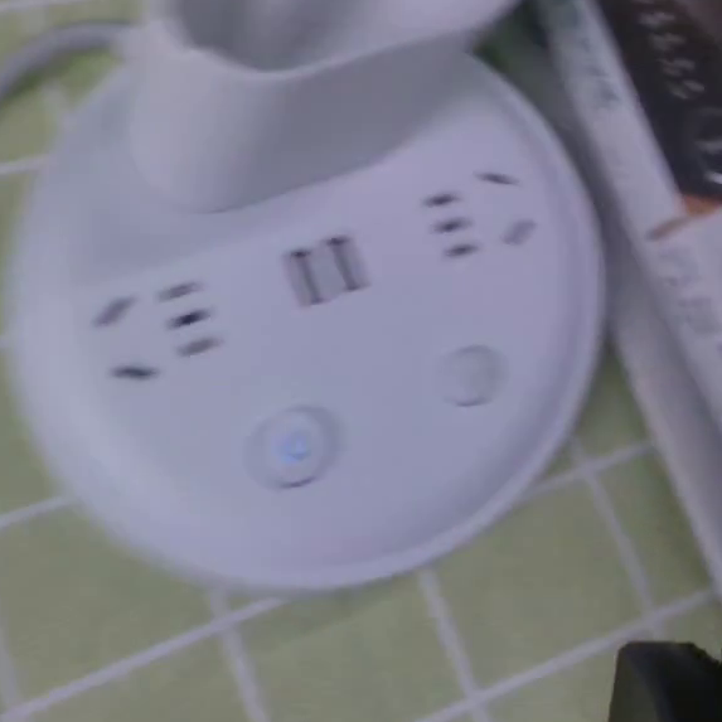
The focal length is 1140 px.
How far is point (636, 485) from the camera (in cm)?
28.5
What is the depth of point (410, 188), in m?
0.260
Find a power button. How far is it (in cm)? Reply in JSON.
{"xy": [290, 446], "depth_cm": 23.9}
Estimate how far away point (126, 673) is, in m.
0.254
